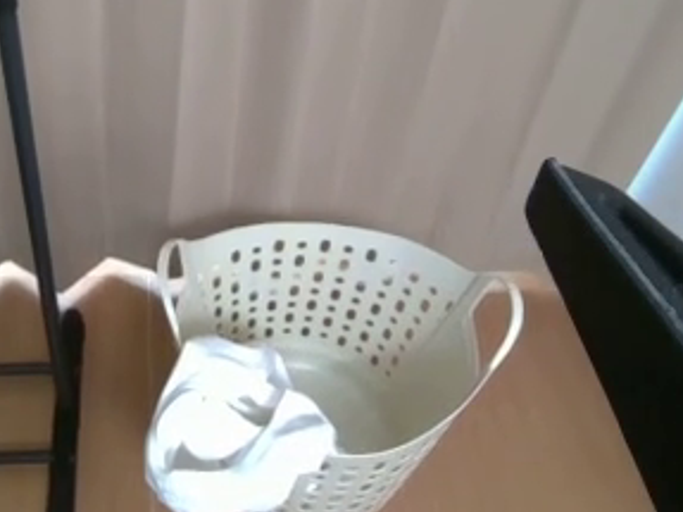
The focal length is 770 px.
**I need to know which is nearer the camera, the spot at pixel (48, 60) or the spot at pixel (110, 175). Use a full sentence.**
Of the spot at pixel (48, 60) and the spot at pixel (110, 175), the one in front from the camera's view is the spot at pixel (48, 60).

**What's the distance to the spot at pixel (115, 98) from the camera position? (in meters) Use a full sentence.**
Relative to the camera, the spot at pixel (115, 98) sits at a depth of 1.15 meters.

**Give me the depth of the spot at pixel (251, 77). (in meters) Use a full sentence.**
The scene depth at the spot at pixel (251, 77) is 1.16 meters.

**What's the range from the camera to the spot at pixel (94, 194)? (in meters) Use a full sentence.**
Seen from the camera, the spot at pixel (94, 194) lies at a depth of 1.30 meters.

